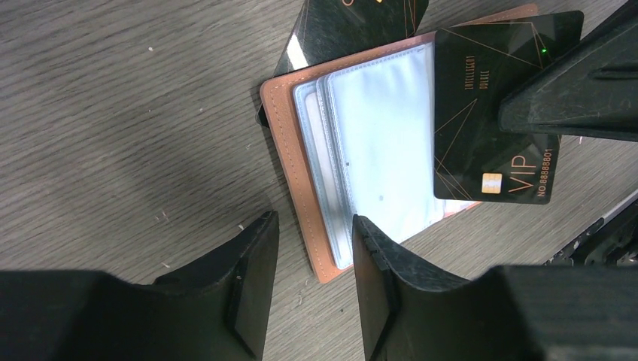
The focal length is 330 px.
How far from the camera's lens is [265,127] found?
138mm

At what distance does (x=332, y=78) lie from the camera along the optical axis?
0.137 m

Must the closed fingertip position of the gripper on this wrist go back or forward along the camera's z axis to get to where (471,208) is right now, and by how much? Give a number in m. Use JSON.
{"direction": "forward", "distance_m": 0.061}

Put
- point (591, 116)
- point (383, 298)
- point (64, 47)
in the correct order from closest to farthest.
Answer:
point (383, 298) < point (64, 47) < point (591, 116)

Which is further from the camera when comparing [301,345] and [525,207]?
[525,207]

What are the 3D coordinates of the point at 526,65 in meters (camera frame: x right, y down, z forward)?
(0.088, -0.049, 0.137)

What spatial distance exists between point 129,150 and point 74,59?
3.3 centimetres

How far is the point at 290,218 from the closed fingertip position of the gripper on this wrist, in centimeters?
1.2

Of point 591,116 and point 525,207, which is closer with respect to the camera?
point 591,116

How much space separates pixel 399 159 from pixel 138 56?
0.119 m

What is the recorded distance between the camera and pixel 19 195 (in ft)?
0.358

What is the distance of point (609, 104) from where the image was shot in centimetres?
12.5

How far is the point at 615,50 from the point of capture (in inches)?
4.61

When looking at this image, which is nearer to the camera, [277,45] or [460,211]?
[277,45]

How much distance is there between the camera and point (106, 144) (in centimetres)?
11.5

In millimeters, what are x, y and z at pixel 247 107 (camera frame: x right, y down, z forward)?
(-29, -30, 132)

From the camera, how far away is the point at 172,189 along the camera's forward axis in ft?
0.425

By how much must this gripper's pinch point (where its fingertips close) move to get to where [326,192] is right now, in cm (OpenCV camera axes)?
(0.7, -1.3, 0.3)

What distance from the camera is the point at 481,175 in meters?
0.162

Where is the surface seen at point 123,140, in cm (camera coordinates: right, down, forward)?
(-7.1, -1.5, 11.7)

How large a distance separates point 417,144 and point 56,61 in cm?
14.8

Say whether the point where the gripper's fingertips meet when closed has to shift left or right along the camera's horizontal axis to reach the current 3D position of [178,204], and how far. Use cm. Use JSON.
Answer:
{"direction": "left", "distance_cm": 5.4}

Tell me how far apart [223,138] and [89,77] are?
4.8cm

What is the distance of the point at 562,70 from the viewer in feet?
0.414

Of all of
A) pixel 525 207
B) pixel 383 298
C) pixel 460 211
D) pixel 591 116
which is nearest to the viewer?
pixel 383 298

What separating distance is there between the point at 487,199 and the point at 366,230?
86 mm
